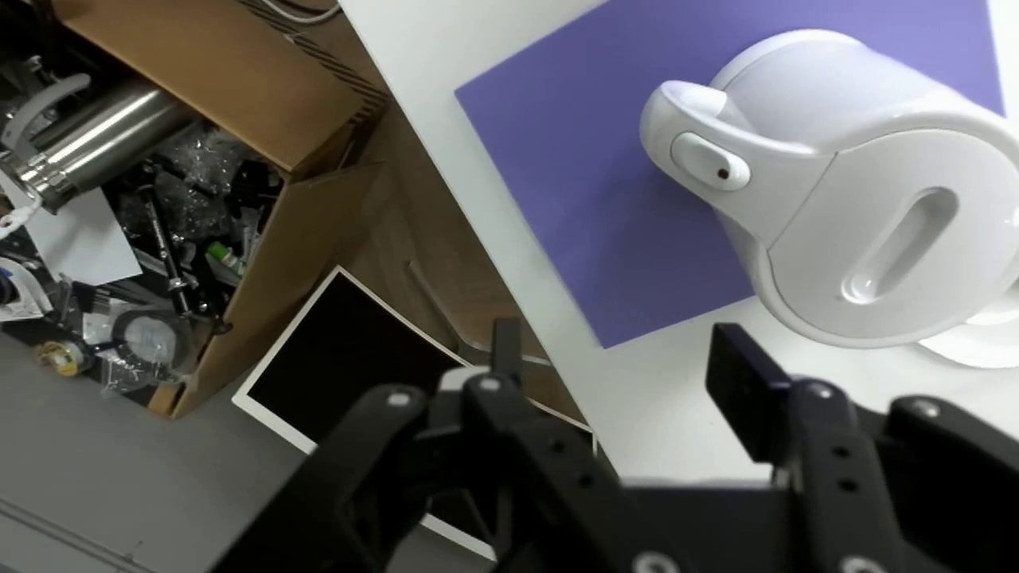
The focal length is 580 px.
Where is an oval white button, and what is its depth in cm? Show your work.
Location: (704, 162)
Edge pixels: (671, 144), (747, 183)
Size in the image = √((747 − 671)² + (183 − 144)²) = 85 px
Physical size ≈ 3.9 cm
Distance = focal length × physical size ÷ size in the image = 580 × 3.9 ÷ 85 = 26.6 cm
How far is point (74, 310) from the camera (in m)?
0.92
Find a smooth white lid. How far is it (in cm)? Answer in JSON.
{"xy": [946, 263], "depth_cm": 26.4}
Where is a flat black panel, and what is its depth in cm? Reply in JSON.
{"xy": [351, 375], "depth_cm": 111.5}
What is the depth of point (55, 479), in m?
0.87
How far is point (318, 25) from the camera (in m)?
1.13
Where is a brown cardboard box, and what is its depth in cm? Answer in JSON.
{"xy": [294, 263], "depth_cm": 98.7}
